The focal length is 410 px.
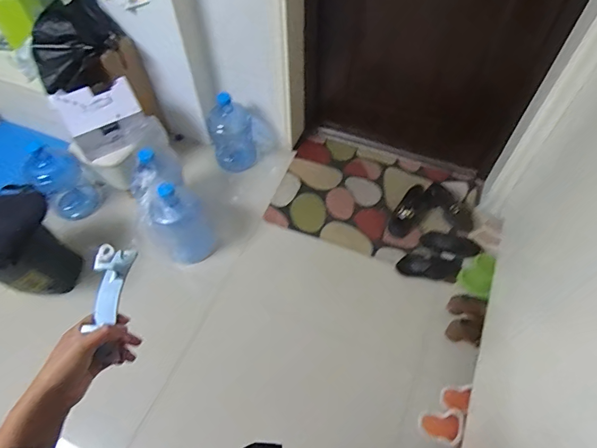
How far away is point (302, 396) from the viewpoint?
5.474ft

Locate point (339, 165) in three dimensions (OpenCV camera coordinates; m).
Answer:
(0.192, -0.271, 1.907)

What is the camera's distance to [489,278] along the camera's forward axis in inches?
58.39

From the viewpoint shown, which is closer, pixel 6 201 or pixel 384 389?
pixel 6 201

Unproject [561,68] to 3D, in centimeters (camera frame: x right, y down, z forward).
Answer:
(78.9, -46.6, 122.7)

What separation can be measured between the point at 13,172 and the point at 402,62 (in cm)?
166.0

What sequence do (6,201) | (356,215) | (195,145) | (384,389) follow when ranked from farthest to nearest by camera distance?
(195,145) → (356,215) → (384,389) → (6,201)

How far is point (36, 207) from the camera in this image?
4.433ft

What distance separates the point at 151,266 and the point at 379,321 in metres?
0.923

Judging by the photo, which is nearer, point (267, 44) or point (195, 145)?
point (267, 44)

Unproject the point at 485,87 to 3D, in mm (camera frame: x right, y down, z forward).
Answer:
(750, -547, 1643)

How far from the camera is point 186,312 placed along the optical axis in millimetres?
1600

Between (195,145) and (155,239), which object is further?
(195,145)

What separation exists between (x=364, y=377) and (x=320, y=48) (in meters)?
1.363

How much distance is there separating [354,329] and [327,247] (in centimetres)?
35.7

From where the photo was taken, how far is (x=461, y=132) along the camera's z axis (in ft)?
5.817

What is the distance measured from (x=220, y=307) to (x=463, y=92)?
52.54 inches

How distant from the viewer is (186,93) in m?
1.824

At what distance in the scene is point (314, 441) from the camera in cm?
155.2

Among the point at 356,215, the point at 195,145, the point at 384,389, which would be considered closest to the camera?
the point at 384,389

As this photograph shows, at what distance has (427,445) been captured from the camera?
127.6 centimetres

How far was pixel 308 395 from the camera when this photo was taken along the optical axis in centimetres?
166.2

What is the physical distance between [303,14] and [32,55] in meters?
0.991
